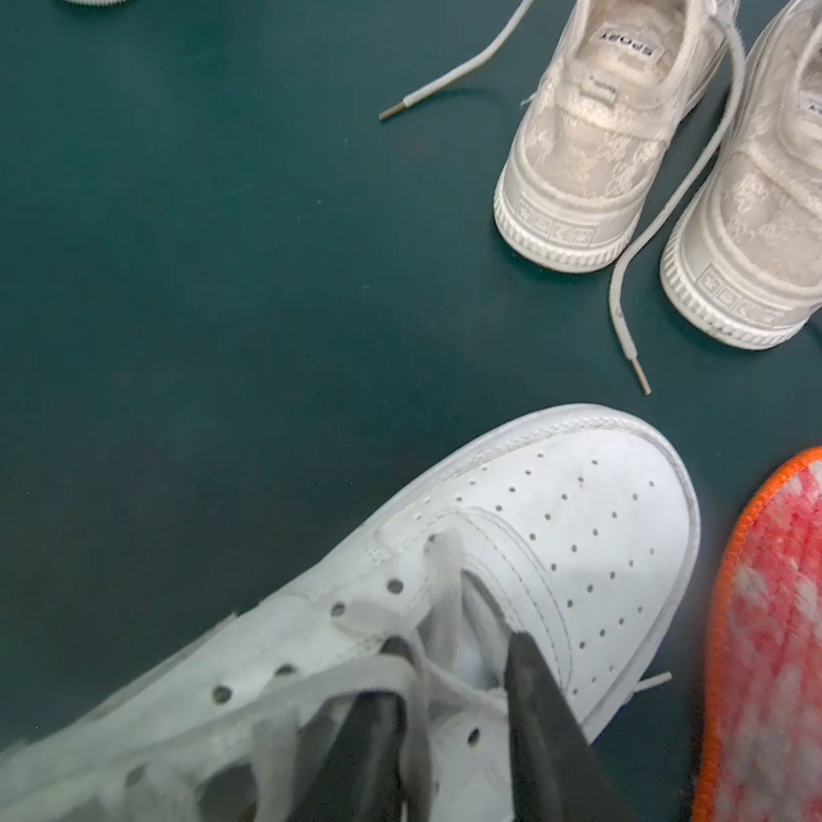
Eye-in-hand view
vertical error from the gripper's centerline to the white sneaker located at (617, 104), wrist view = up by 11 cm
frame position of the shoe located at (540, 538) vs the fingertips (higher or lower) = higher
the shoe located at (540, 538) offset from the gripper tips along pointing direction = 5 cm
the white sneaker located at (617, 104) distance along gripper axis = 16 cm
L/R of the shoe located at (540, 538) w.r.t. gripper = right
